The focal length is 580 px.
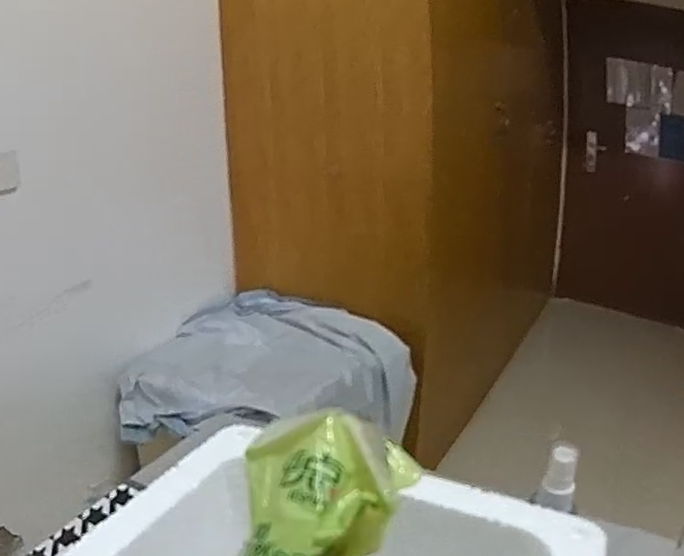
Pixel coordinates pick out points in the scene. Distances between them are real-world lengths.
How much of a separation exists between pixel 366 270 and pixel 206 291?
45.0cm

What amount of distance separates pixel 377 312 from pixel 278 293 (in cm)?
30.5

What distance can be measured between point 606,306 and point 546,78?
63.40 inches

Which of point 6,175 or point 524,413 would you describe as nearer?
point 6,175

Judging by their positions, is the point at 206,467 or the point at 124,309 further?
the point at 124,309

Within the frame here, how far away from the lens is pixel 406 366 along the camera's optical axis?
1409 millimetres

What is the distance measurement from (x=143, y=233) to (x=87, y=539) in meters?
1.248

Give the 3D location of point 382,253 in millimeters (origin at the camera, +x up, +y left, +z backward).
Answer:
(63, -102, -1448)

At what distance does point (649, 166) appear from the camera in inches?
127.42

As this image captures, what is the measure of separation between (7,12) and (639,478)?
2.242 metres

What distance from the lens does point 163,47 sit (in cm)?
132.6

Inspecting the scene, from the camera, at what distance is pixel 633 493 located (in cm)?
165.6

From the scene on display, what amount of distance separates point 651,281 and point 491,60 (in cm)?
232.0

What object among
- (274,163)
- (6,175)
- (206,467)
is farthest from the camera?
(274,163)

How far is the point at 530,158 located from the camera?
2456mm

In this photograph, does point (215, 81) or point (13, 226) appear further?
point (215, 81)

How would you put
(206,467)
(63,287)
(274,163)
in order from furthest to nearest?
(274,163) → (63,287) → (206,467)

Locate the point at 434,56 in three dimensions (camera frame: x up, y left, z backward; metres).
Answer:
(0.535, -0.225, -1.279)

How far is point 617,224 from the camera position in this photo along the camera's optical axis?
11.239 feet

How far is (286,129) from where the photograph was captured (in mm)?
1485

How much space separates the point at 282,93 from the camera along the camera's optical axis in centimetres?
146.0

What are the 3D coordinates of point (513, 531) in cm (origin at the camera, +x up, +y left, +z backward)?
(-9.2, -6.8, -19.6)

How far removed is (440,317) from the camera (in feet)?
5.050
